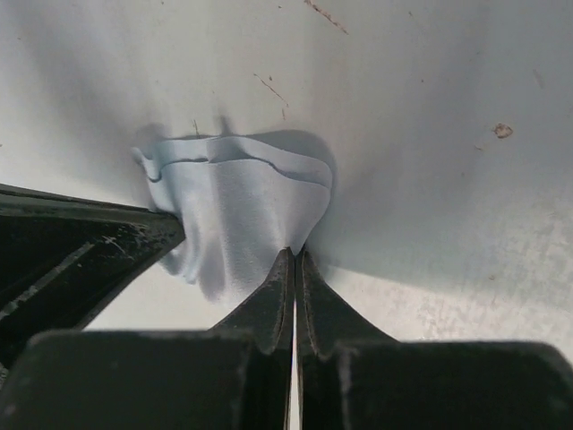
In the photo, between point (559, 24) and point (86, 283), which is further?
point (86, 283)

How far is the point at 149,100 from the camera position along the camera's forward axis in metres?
0.156

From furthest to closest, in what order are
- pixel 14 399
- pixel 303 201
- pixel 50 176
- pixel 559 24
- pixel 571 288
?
pixel 50 176 → pixel 303 201 → pixel 571 288 → pixel 559 24 → pixel 14 399

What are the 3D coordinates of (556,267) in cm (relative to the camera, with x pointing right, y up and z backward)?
(7.8, -1.5, -10.8)

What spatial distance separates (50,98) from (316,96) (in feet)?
0.458

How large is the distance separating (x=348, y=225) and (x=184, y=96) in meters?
0.078

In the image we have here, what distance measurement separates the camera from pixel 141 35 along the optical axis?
0.468 feet

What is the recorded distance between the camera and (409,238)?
0.418 feet

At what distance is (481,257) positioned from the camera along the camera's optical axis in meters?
0.118

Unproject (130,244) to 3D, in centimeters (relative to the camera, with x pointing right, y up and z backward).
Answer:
(-6.3, -1.2, -15.9)

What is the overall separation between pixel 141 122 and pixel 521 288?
0.154 meters

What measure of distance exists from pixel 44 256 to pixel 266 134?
3.55 inches

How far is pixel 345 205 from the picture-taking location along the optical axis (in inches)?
5.27

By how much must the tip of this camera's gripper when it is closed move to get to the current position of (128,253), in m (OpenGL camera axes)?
(-0.068, 0.001, -0.010)

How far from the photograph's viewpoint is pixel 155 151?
0.166 m

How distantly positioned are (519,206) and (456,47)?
4.7 centimetres

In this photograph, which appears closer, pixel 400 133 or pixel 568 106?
pixel 568 106

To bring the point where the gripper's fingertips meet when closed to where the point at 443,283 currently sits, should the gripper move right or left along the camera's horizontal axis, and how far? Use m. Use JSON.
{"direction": "right", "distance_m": 0.050}

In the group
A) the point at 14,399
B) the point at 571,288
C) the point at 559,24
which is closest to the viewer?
the point at 14,399

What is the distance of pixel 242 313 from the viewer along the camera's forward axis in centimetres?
8.6

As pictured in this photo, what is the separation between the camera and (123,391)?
0.031 meters

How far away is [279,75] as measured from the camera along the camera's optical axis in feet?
0.404

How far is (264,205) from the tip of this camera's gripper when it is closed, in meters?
0.024

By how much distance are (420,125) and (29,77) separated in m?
0.183

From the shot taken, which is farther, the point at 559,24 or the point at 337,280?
the point at 337,280

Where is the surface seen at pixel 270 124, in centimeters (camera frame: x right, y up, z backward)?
(-0.5, 3.1, -13.3)

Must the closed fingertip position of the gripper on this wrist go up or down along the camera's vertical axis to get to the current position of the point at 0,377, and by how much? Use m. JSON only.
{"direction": "down", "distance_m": 0.036}
